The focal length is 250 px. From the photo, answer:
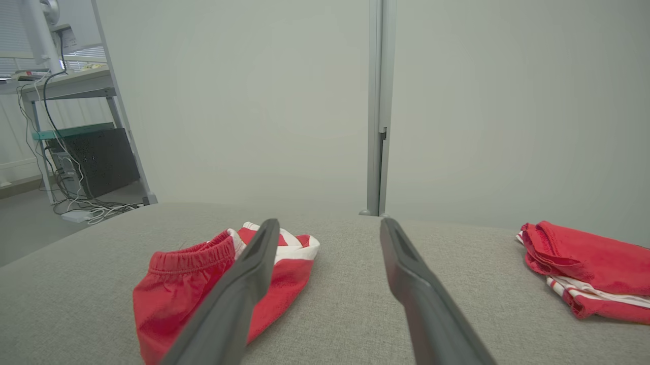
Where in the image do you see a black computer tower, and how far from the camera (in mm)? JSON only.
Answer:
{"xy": [96, 156], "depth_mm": 1786}

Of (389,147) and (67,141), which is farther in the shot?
(67,141)

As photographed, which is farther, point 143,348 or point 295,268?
point 295,268

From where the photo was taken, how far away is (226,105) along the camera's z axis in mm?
839

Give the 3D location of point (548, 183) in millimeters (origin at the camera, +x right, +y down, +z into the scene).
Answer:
(567, -49, 617)

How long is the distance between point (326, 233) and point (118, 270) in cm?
30.5

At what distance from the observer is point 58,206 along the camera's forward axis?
63.58 inches

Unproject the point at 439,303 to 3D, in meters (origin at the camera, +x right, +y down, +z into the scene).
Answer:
(0.030, 0.027, 0.066)

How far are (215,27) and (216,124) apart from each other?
0.969ft

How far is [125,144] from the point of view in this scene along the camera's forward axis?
215.3 centimetres

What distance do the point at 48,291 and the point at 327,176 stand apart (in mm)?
668

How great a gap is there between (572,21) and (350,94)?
50.5 centimetres

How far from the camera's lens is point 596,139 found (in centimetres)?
54.9

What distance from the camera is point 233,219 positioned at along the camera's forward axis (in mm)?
493

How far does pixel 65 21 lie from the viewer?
1031 millimetres

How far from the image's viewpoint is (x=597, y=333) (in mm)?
218

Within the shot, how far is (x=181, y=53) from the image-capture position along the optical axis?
2.687 feet

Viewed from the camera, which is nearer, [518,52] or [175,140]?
[518,52]
